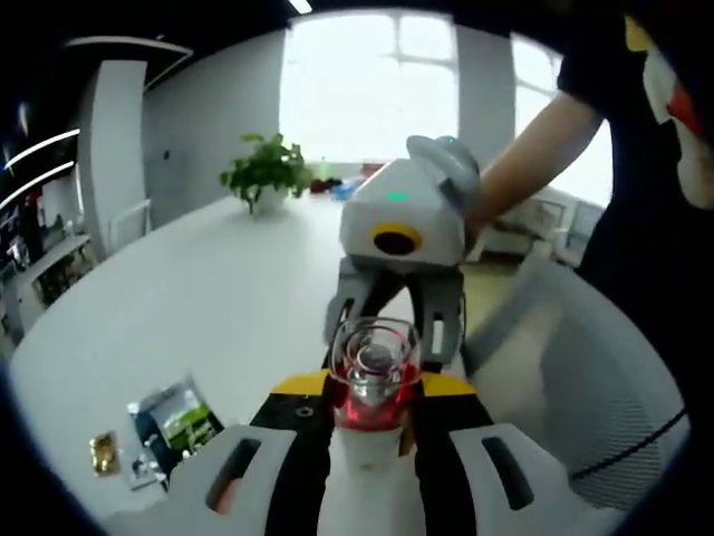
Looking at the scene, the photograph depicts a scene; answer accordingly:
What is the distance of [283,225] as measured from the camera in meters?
0.786

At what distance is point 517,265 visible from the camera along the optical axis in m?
2.275

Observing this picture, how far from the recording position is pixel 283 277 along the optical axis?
47.3 cm

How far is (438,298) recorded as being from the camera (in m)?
0.156

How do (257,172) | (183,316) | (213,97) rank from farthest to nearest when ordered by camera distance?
1. (213,97)
2. (257,172)
3. (183,316)

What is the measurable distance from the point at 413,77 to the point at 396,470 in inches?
104.19

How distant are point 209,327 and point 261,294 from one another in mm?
123

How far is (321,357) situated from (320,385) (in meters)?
0.216

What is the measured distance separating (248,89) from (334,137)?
120.5cm

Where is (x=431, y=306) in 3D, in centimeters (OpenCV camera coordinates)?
(4.6, 2.6, 15.5)

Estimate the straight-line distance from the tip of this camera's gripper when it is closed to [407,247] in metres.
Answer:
0.067

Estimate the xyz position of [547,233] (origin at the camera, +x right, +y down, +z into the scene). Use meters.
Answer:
(1.843, -0.338, 1.845)

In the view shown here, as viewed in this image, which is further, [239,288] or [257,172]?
[257,172]

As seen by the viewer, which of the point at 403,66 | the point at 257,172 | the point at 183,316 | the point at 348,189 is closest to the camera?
the point at 183,316

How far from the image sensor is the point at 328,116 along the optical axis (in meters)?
2.023

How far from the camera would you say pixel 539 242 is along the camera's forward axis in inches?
80.04

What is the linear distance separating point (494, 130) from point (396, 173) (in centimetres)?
256.4

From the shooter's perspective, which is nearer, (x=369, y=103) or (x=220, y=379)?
(x=220, y=379)

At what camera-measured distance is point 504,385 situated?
0.222 metres

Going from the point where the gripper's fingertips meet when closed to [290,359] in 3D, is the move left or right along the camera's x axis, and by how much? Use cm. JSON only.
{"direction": "left", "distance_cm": 9.3}

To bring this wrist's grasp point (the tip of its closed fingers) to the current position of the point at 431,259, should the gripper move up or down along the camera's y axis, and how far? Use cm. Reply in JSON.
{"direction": "up", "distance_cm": 5.5}

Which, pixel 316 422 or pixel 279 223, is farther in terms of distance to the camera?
pixel 279 223

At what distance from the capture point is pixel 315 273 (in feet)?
1.612

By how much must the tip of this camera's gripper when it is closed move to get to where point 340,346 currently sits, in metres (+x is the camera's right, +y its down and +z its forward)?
(-0.008, -0.013, -0.014)

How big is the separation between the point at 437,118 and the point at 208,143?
2.595 m

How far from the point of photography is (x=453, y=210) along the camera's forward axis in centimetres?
11.8

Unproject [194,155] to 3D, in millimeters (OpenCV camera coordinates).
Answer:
(-2091, -1388, 2167)
